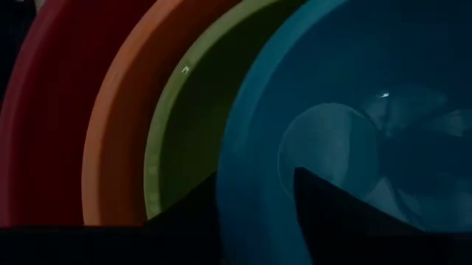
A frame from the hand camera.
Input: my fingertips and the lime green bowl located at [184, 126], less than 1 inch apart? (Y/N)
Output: N
